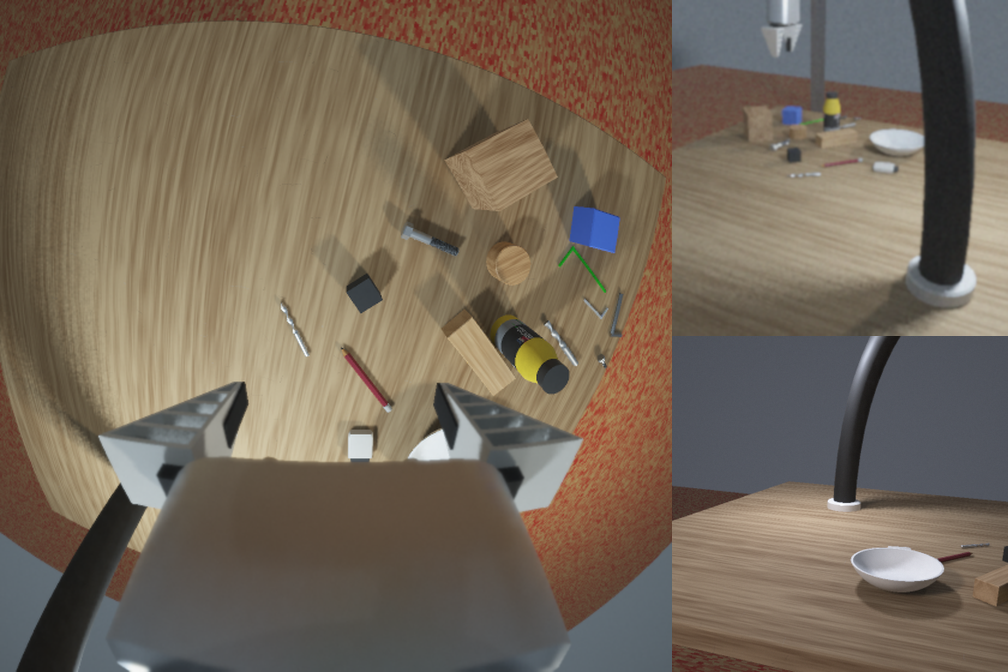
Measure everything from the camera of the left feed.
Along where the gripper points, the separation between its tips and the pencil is 22.2 cm.
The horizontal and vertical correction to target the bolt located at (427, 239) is 8.6 cm to the right and 3.5 cm up.
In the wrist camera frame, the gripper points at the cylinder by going up.
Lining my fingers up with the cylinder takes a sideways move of 17.1 cm to the right.
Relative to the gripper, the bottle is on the right.
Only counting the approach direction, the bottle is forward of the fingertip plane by 14.2 cm.
